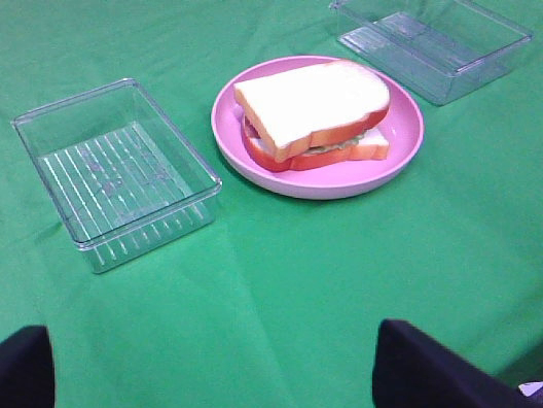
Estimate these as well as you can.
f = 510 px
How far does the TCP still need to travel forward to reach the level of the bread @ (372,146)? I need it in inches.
15.4 in along the approach axis.
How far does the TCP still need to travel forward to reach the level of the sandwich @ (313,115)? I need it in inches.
15.1 in along the approach axis.
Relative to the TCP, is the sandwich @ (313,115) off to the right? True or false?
true
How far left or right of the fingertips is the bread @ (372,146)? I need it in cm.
Approximately 16.4 cm right.
